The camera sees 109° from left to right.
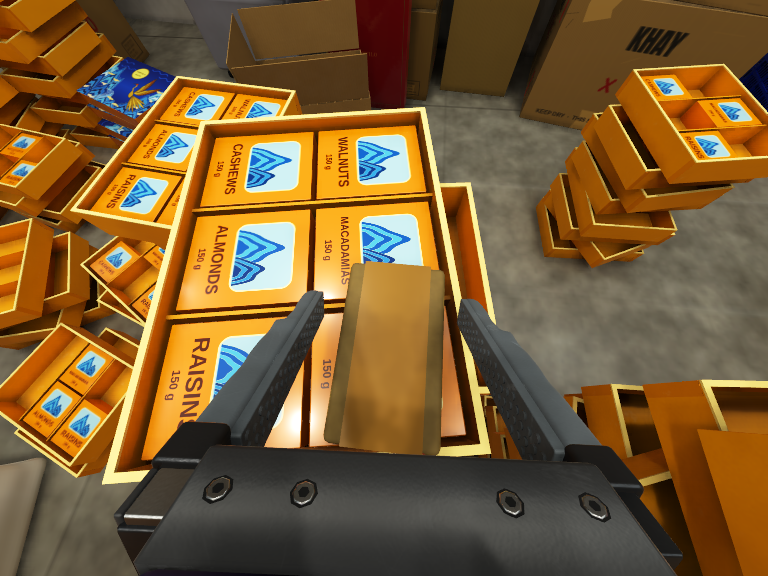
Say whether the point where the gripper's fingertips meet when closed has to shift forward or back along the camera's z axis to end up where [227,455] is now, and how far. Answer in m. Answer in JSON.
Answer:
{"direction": "back", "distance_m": 0.113}

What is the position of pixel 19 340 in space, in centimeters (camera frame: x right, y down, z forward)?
(-140.3, 20.2, 106.7)

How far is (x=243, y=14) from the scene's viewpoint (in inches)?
45.45

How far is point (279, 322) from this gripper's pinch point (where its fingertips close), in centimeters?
6.7

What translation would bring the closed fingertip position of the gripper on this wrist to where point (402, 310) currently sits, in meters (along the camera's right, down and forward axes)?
(0.008, 0.004, 0.022)

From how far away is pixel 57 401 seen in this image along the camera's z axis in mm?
874

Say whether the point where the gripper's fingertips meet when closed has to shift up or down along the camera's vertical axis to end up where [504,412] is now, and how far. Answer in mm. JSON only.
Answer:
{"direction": "down", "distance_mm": 33}

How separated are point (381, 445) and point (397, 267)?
115mm

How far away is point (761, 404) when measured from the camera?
348mm

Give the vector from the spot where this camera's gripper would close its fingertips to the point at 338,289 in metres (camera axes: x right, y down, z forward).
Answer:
(-0.050, -0.010, 0.107)

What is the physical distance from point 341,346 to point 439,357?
64 mm

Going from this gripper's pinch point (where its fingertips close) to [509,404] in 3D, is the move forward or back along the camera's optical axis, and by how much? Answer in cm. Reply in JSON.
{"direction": "back", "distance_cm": 7.1}

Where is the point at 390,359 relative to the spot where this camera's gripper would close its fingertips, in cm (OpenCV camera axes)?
(0.0, 3.4, 1.0)

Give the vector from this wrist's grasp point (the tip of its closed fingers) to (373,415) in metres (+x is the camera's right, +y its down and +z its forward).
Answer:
(-0.011, 0.065, -0.002)

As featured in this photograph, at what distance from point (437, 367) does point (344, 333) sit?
2.53 inches

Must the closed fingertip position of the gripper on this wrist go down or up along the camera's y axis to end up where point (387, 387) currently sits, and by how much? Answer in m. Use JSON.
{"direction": "down", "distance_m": 0.050}

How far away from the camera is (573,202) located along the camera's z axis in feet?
3.683

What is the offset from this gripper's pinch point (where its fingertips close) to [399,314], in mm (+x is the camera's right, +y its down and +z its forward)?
(6, 6, 21)

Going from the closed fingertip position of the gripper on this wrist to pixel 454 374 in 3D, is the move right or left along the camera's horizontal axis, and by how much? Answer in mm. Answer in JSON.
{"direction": "right", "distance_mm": 57}

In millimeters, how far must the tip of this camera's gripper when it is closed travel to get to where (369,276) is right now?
41
